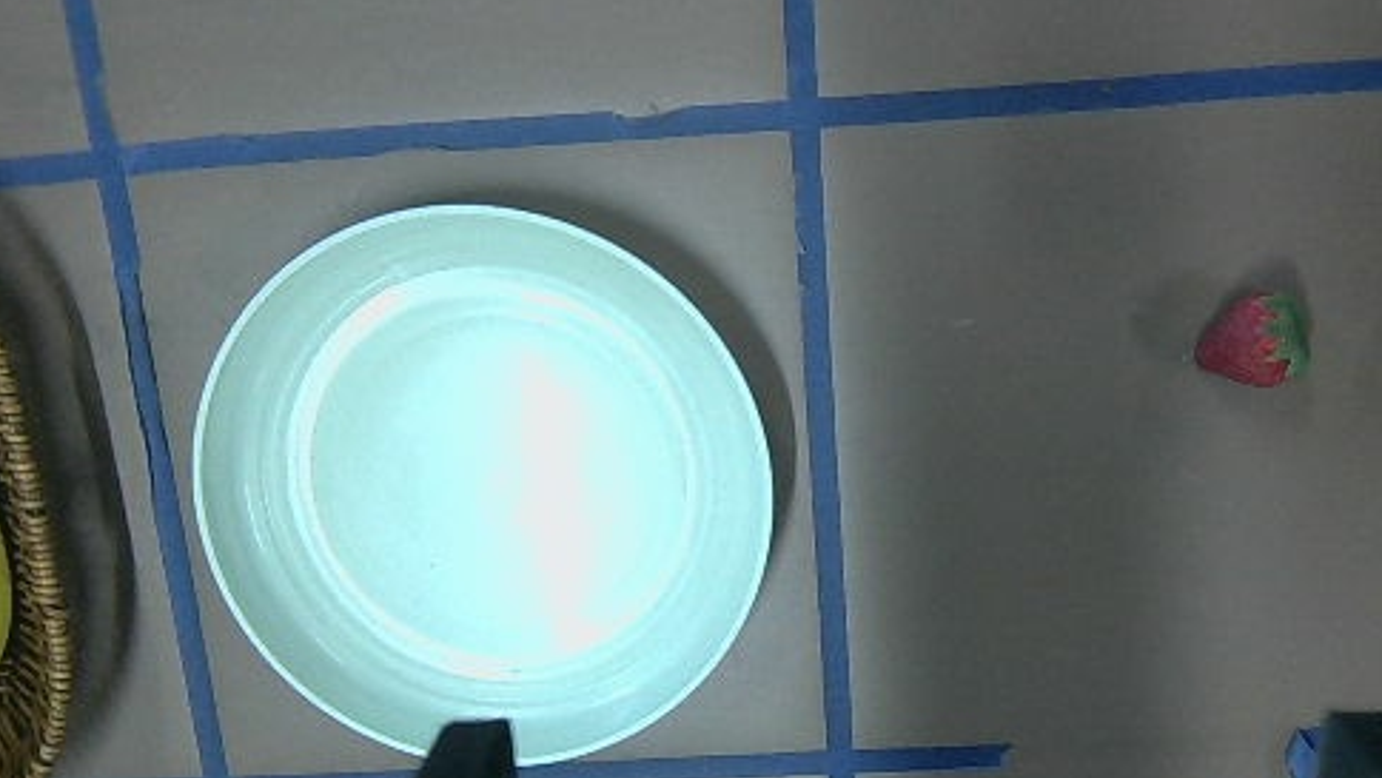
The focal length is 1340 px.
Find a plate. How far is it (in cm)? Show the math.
Pixel: (482, 460)
Edges: (195, 484), (770, 484)
Size in the image = 770 - 195 = 575 px
True size ≈ 19.7 cm
Distance from the camera = focal length × true size / size in the image = 1340 × 19.7 / 575 = 45.9 cm
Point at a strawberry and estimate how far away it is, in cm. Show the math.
Pixel: (1255, 346)
Edges: (1201, 339), (1303, 339)
Size in the image = 1303 - 1201 = 102 px
True size ≈ 3.2 cm
Distance from the camera = focal length × true size / size in the image = 1340 × 3.2 / 102 = 42.0 cm
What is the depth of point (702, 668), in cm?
46.7
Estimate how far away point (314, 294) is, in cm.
44.4
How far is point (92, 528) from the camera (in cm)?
48.3
